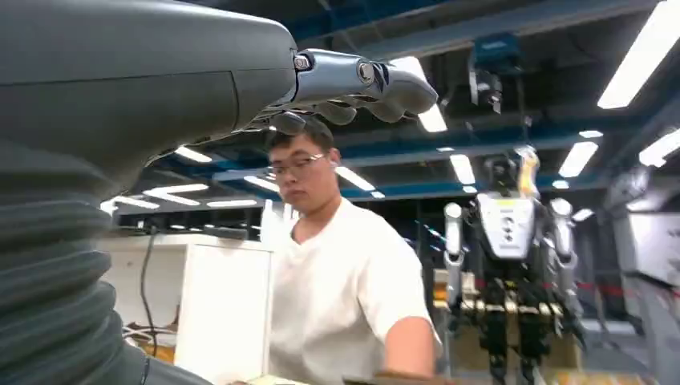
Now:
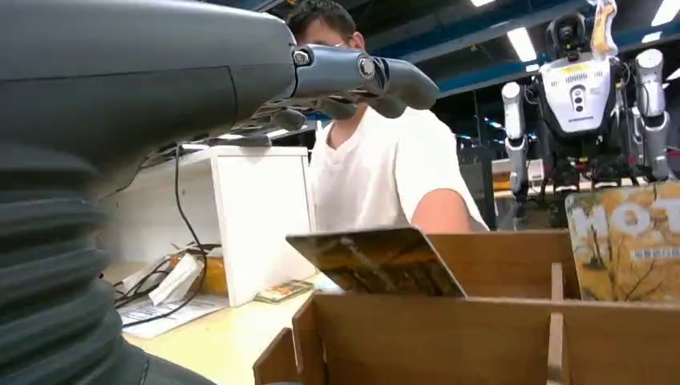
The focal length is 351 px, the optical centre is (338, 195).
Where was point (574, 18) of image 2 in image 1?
[506, 162]
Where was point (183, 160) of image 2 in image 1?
[158, 239]
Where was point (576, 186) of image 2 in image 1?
[503, 307]
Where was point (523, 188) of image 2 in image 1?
[458, 303]
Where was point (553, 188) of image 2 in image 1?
[484, 305]
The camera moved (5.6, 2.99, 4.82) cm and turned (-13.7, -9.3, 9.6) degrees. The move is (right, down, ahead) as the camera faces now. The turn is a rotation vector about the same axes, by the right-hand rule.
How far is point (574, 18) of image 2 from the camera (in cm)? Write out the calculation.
Same point in image 1: (506, 162)
Lens distortion: small
Without the rotation = (506, 162) rotated by (13.7, 9.3, -9.6) degrees = (580, 27)
Disparity in y = 27 - 18 = 9 px, too small to triangulate
Depth by eye ≈ 175.8 cm
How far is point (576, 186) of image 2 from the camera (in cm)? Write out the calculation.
Same point in image 1: (503, 307)
Lens distortion: small
Without the rotation = (503, 307) rotated by (13.7, 9.3, -9.6) degrees = (581, 191)
Disparity in x = 581 - 576 = 5 px, too small to triangulate
Depth by eye ≈ 171.3 cm
